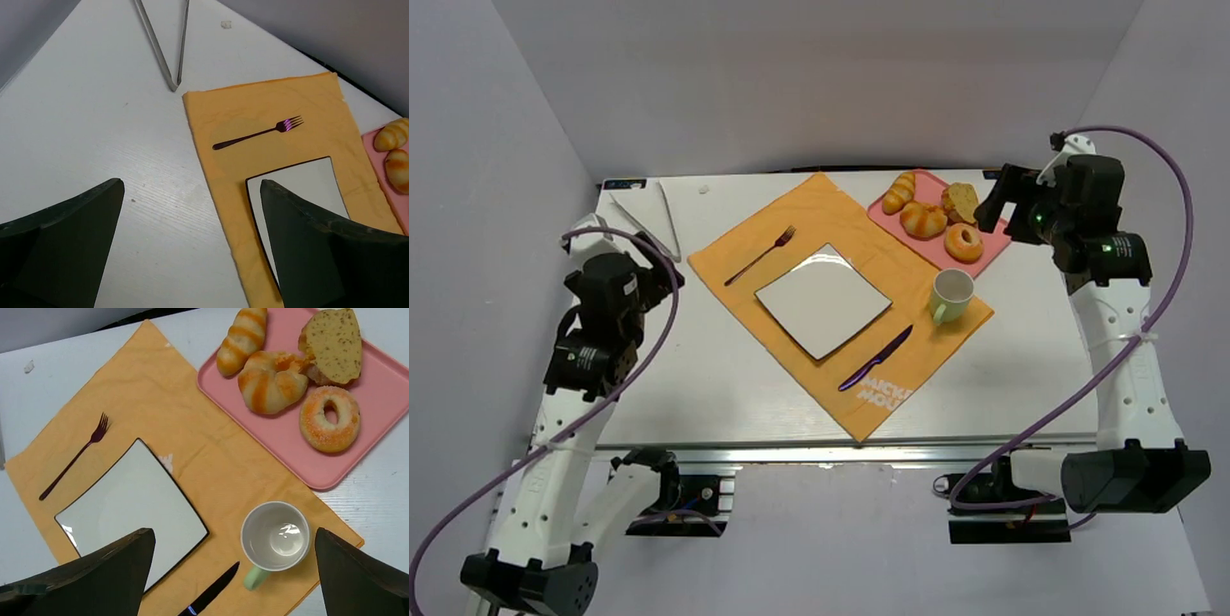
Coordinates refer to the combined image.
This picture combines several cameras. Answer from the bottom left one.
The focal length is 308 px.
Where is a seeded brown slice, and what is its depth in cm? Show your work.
Pixel: (332, 343)
Edges: (301, 350), (361, 345)
Span in pixels = √((361 - 301)² + (350 - 345)²) = 60 px
True span ≈ 8.8 cm
Depth = focal length × true span / span in pixels = 308 × 8.8 / 60 = 45.2 cm
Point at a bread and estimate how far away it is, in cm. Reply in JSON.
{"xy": [271, 380], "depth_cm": 44.8}
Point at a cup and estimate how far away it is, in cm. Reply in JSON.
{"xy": [276, 536], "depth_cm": 44.9}
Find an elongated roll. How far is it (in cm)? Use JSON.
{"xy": [242, 340], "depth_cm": 48.6}
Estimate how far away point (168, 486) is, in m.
0.51
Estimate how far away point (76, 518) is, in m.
0.54
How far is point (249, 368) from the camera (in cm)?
47.1
